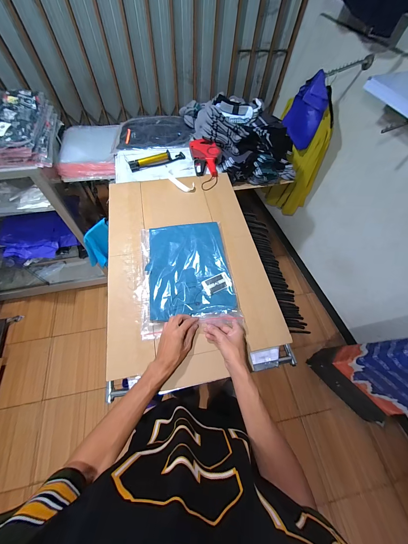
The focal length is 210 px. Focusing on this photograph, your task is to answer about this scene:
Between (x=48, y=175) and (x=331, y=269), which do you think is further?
(x=331, y=269)

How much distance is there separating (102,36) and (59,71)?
0.405 meters

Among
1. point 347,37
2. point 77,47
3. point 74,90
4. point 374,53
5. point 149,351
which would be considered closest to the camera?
point 149,351

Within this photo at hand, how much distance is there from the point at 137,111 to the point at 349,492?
2972 mm

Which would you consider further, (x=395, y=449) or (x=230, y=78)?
(x=230, y=78)

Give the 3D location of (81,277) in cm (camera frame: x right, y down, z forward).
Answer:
(-96.4, 4.7, 164.1)

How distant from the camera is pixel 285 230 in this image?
74.45 inches

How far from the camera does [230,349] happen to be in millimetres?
497

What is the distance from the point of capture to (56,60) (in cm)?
144.7

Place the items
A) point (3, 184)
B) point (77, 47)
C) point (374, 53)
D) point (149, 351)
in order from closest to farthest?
point (149, 351)
point (3, 184)
point (374, 53)
point (77, 47)

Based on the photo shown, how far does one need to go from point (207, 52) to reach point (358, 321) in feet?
7.616

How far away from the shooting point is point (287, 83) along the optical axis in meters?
1.685

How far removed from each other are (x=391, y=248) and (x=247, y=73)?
1.733 m

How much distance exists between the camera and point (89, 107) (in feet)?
5.546

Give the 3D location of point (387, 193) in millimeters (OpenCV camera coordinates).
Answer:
(1097, -469, 1238)

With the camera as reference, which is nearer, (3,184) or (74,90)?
(3,184)

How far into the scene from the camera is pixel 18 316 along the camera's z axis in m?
1.515

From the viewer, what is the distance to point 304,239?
69.09 inches

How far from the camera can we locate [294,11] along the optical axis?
56.05 inches

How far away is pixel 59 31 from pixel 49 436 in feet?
8.312

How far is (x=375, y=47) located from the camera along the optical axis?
3.654 ft

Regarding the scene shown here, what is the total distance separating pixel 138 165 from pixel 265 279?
737 millimetres

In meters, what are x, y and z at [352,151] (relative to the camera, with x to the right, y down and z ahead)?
(0.932, -0.761, 1.307)
